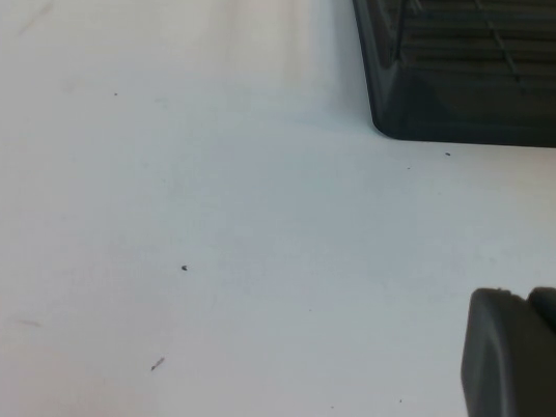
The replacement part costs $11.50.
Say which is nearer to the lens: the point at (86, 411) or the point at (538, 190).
the point at (86, 411)
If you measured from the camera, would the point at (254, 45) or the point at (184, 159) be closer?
the point at (184, 159)
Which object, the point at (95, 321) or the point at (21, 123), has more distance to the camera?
the point at (21, 123)
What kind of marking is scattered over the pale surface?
Small dark specks
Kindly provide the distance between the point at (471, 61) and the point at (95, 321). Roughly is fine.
27 centimetres
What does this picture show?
A pale surface with a few small dark specks, part of a black slatted object at the top right, and dark gripper fingers at the lower right.
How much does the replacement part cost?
$11.50
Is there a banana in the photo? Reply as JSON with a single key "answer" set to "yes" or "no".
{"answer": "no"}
